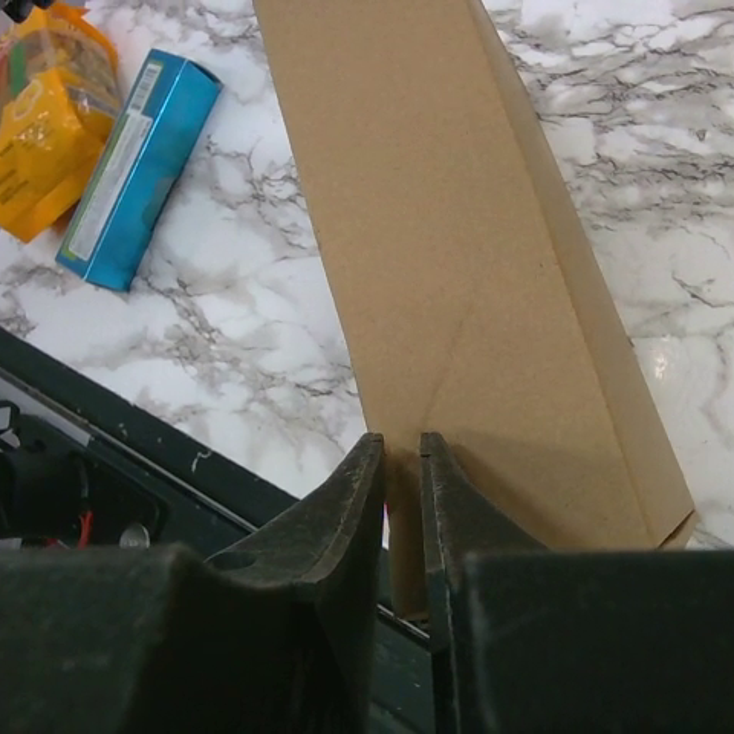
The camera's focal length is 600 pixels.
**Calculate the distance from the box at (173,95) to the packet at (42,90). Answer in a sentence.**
Between the box at (173,95) and the packet at (42,90), the distance is 11.2 centimeters.

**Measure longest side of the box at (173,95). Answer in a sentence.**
Taking its longest dimension, the box at (173,95) measures about 18.5 centimeters.

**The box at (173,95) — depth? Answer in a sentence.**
The box at (173,95) appears at a camera distance of 45.5 centimeters.

